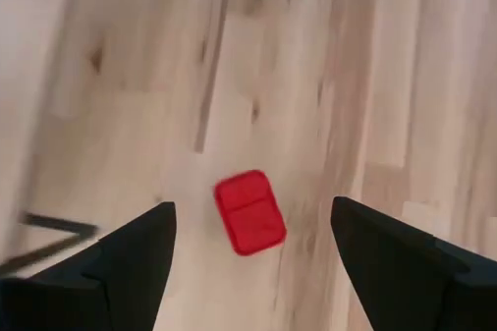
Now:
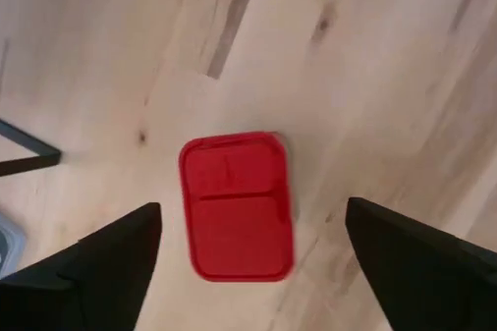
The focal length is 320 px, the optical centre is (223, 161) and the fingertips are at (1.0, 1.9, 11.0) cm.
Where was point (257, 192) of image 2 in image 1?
[259, 198]
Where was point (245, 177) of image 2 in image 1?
[251, 193]
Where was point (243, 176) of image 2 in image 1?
[250, 192]
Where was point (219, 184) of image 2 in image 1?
[239, 199]
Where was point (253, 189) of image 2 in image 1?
[256, 197]
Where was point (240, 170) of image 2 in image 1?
[248, 190]
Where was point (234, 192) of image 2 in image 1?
[247, 202]
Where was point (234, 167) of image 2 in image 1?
[244, 189]
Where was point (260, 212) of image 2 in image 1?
[263, 209]
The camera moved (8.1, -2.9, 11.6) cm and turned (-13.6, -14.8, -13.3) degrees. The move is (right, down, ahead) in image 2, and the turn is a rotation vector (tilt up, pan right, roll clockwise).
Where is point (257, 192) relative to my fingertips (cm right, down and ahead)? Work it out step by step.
Match in image 1: (259, 198)
Lens distortion: small
Corrected for the turn = (259, 198) rotated by (13.6, 14.8, 13.3) degrees = (345, 140)
Disparity in x = 345 - 257 = 88 px
Pixels from centre = 345 - 223 = 122 px
Depth = (focal length * move right - pixels from centre * move ahead) / disparity = (320 * 8.1 - 122 * 11.6) / 88 = (2592 - 1415.2) / 88 = 1176.8 / 88 = 13.4 cm
Right of the camera = (x - centre x) * depth / focal length = (257 - 223) * 13.4 / 320 = 1.4 cm
Down from the camera = (y - centre y) * depth / focal length = (192 - 161) * 13.4 / 320 = 1.3 cm
From the fingertips = (right, down, depth) - fingertips = (1.4, 1.3, 13.4) - (1.0, 1.9, 11.0) = (0.4, -0.6, 2.4) cm
If I closed now, would that point be between the fingertips? no
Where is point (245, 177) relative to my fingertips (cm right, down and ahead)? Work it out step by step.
Match in image 1: (251, 193)
Lens distortion: small
Corrected for the turn = (251, 193) rotated by (13.6, 14.8, 13.3) degrees = (338, 133)
Disparity in x = 338 - 245 = 93 px
Pixels from centre = 338 - 223 = 115 px
Depth = (focal length * move right - pixels from centre * move ahead) / disparity = (320 * 8.1 - 115 * 11.6) / 93 = (2592 - 1334) / 93 = 1258 / 93 = 13.5 cm
Right of the camera = (x - centre x) * depth / focal length = (245 - 223) * 13.5 / 320 = 0.9 cm
Down from the camera = (y - centre y) * depth / focal length = (177 - 161) * 13.5 / 320 = 0.7 cm
From the fingertips = (right, down, depth) - fingertips = (0.9, 0.7, 13.5) - (1.0, 1.9, 11.0) = (-0.1, -1.2, 2.5) cm
If I closed now, would that point be between the fingertips? no
